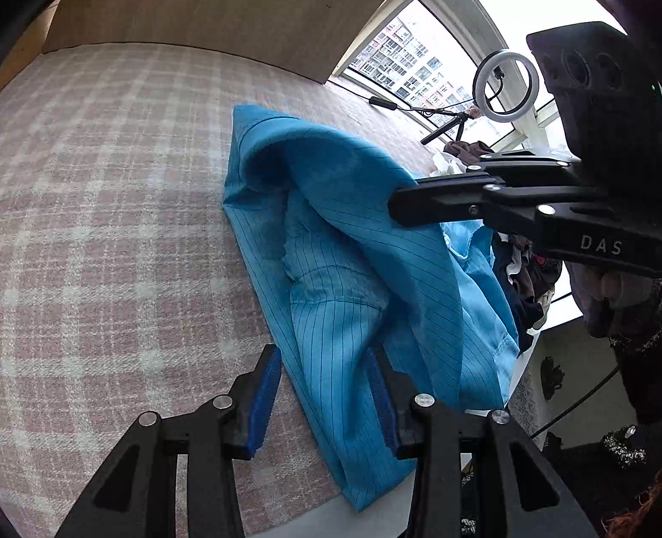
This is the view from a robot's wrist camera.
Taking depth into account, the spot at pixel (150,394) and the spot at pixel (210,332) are 4.5 centimetres apart.
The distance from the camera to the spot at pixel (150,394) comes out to 8.7 centimetres.
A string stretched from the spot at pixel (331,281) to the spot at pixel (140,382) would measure 10.9 centimetres.
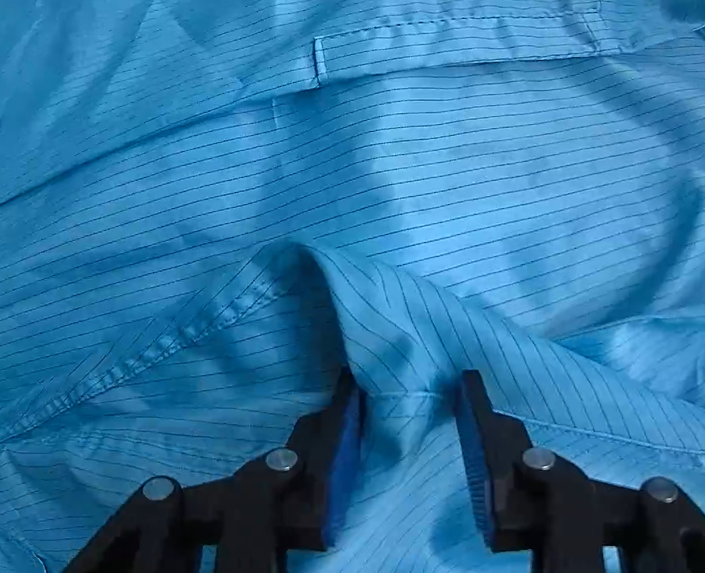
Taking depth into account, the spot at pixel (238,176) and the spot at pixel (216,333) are 4.5 centimetres apart.
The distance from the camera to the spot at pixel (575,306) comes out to 11.4 centimetres.
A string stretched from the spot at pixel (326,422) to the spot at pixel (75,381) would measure 8.8 centimetres.
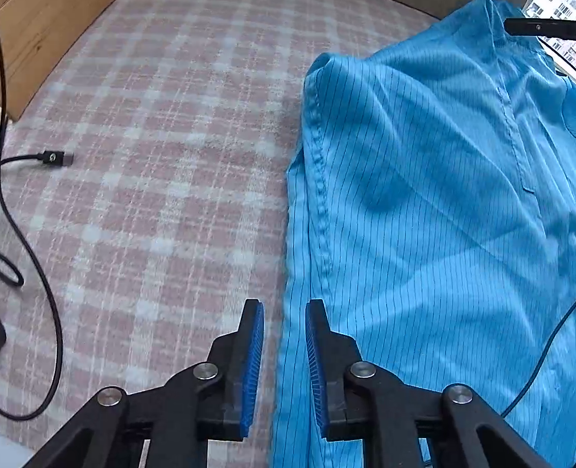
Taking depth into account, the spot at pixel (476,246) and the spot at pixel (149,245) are 21.4 centimetres apart.
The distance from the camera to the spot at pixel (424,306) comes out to 17.0 centimetres.
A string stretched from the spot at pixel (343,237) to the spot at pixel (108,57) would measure 23.8 centimetres.
